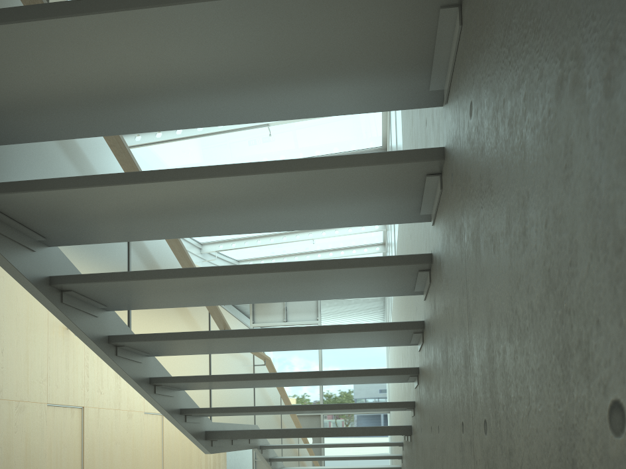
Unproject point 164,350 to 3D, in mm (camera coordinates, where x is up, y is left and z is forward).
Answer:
(-596, 785, 2939)

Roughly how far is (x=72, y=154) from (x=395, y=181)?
1.58 metres

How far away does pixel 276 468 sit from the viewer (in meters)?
6.35

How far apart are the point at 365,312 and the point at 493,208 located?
599 inches

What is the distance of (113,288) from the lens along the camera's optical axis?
2.37 meters

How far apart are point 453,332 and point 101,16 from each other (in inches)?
44.4

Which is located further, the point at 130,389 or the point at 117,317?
the point at 130,389

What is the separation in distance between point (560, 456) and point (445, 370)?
115 cm

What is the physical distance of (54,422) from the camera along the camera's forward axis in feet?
24.4

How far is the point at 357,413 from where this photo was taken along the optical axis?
49.4ft

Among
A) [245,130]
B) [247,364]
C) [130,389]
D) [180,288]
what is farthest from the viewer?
[130,389]

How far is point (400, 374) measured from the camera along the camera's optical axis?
116 inches

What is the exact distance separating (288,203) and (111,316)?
129 centimetres

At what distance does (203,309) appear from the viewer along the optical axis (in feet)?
14.2

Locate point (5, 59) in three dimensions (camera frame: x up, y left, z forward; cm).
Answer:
(41, 75, 157)

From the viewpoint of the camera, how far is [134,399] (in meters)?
9.93

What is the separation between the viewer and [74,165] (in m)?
2.72

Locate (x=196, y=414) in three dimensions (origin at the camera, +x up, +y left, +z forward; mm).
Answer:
(-1141, 763, 3517)

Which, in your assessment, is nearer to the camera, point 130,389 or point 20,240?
point 20,240

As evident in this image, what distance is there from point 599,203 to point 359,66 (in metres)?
1.16

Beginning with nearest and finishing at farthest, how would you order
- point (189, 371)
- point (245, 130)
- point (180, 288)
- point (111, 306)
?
point (180, 288) < point (111, 306) < point (189, 371) < point (245, 130)

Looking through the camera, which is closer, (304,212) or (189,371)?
(304,212)

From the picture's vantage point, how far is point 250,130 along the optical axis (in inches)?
356
